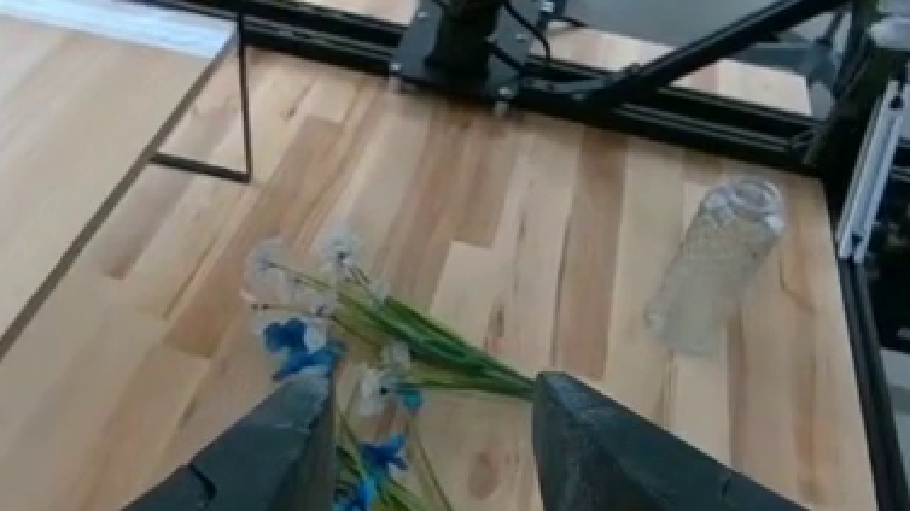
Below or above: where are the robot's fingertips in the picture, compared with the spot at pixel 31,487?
Above.
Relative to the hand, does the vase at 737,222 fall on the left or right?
Right.
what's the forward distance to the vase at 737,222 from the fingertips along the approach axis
15 in.
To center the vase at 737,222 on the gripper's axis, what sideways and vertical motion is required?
Right by 9 in, down by 3 in.
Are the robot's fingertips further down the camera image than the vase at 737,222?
Yes.
